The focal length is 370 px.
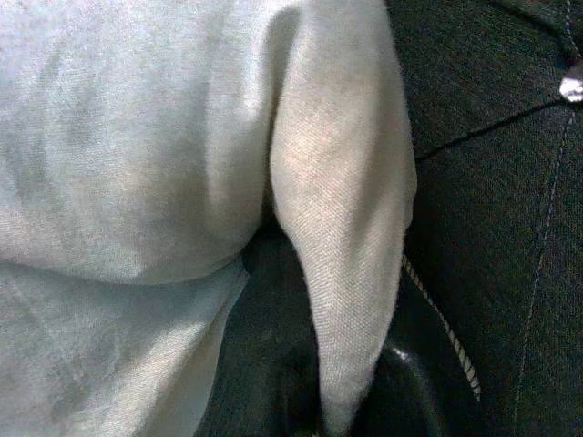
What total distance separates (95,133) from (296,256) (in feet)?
0.13

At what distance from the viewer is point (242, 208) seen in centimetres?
6.8

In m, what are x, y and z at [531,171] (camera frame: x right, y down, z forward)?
(0.129, -0.024, 0.199)

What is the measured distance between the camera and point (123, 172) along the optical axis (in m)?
0.06

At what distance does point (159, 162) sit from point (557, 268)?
0.21m

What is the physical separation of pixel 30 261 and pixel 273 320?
0.152 feet

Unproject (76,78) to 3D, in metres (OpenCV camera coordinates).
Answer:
(-0.036, -0.023, 0.062)

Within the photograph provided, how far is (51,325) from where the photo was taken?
0.08 m

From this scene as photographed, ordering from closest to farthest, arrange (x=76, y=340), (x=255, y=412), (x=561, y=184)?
1. (x=255, y=412)
2. (x=76, y=340)
3. (x=561, y=184)

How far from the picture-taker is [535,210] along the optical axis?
0.20 meters

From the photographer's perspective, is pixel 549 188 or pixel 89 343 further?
pixel 549 188

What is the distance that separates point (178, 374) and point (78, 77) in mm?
66

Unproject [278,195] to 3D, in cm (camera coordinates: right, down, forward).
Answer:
(-0.2, -0.3, 6.2)

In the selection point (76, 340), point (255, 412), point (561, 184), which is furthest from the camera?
point (561, 184)

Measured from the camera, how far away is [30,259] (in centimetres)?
6.7

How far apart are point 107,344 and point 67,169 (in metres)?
0.04

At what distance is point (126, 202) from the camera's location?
0.203 ft

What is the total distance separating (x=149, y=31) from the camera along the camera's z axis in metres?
0.06

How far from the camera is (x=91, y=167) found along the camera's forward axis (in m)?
0.06

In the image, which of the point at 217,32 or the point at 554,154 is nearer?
the point at 217,32

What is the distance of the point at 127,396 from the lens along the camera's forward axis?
86mm

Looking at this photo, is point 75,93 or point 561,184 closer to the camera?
point 75,93
